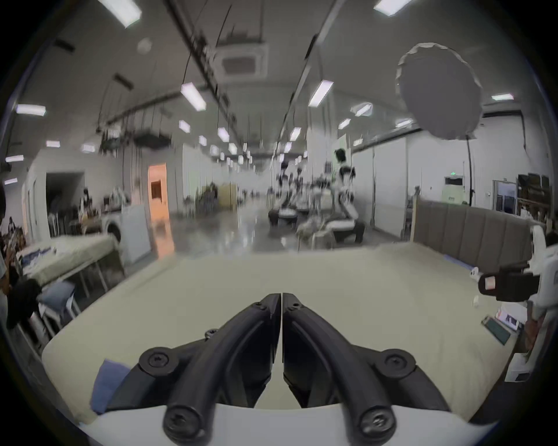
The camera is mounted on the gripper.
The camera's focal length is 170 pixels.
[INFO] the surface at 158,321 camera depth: 412 mm
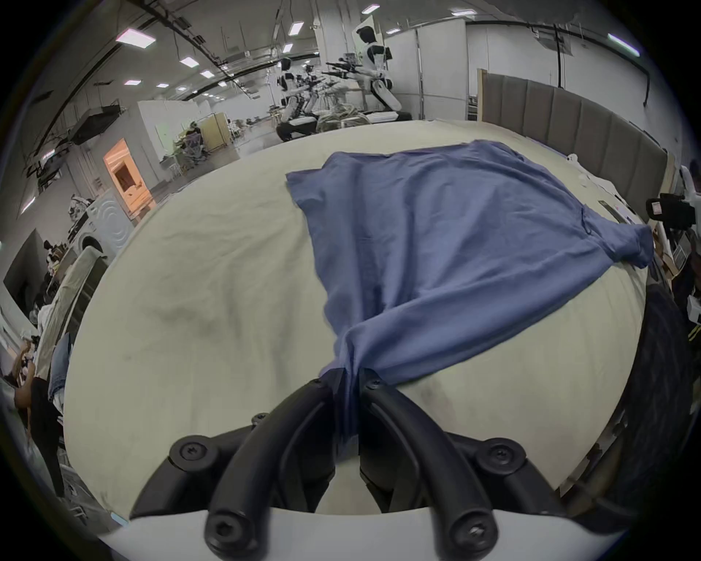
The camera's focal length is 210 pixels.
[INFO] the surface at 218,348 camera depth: 165 mm
